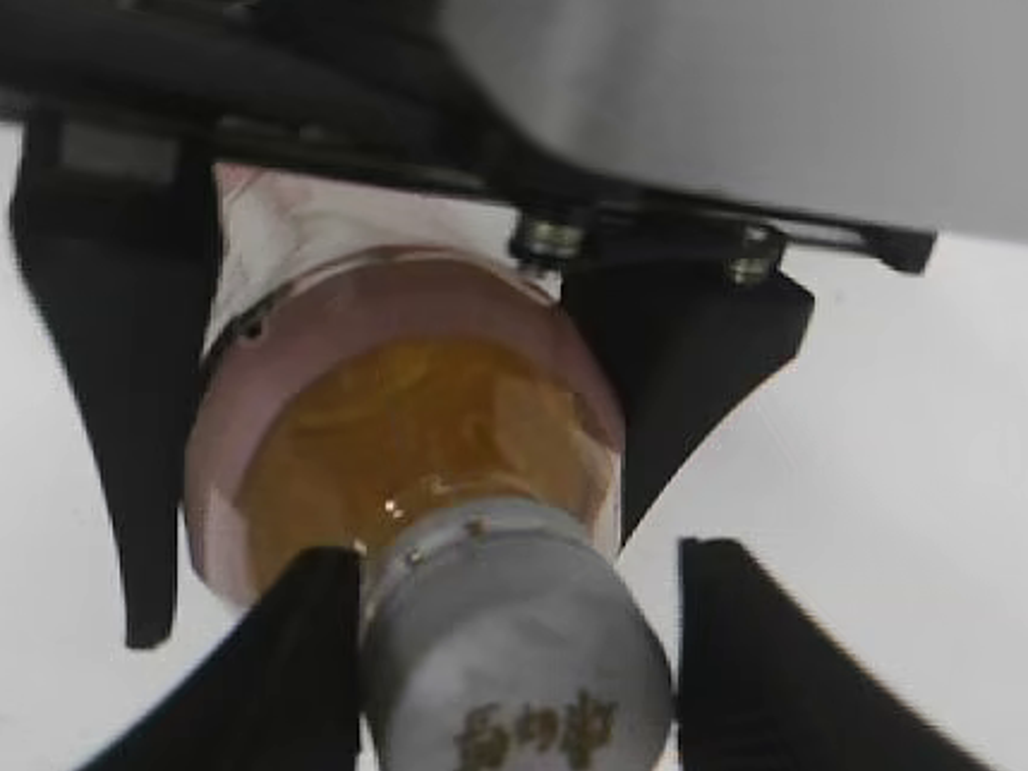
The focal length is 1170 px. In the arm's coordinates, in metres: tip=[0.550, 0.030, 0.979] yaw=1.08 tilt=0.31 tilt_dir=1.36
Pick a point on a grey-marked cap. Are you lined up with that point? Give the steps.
Grey-marked cap: pixel (518, 707)
Going straight down, the gripper lands at: (523, 634)
Error right in the image ≈ -0.007 m
Error up in the image ≈ 0.004 m
Image right, in the arm's axes = (cos(yaw), sin(yaw)) = (cos(1.08), sin(1.08)) = (0.471, 0.882)
Image up, in the arm's axes = (-sin(yaw), cos(yaw)) = (-0.882, 0.471)
Move = error right × image right + error up × image up = -0.007 × (0.471, 0.882) + 0.004 × (-0.882, 0.471) = (-0.007, -0.004) m
New position = tip + move = (0.550, 0.030) + (-0.007, -0.004) = (0.543, 0.026) m
Distance to move = √((-0.007)² + (-0.004)²) = 0.008 m
Lined up (within 0.02 m)? 0.008 < 0.02, so yes
